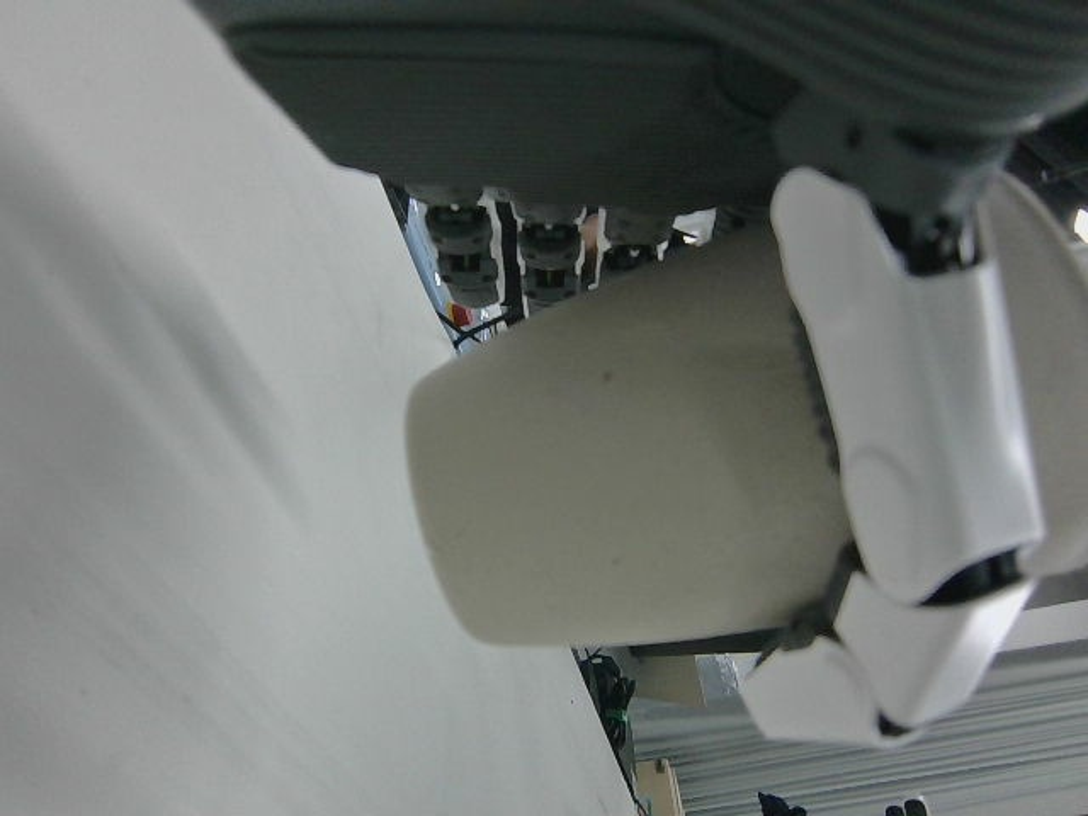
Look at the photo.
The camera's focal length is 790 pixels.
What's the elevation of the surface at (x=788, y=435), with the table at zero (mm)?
168

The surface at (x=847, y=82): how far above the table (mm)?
172

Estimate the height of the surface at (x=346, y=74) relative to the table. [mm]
126

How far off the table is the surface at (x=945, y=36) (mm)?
179

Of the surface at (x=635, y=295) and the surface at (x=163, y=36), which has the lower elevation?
surface at (x=163, y=36)

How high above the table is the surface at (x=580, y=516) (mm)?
137

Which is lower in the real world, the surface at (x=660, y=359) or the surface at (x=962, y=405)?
surface at (x=660, y=359)

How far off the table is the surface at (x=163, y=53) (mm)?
0

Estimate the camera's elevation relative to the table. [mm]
151

